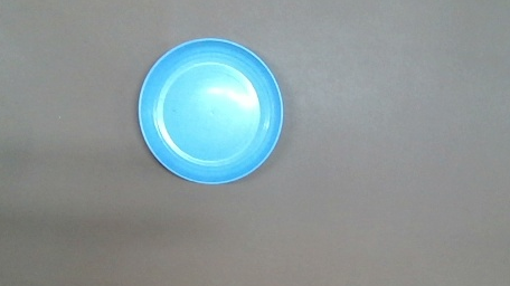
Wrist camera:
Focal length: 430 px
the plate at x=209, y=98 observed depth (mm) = 605
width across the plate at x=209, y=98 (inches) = 7.8
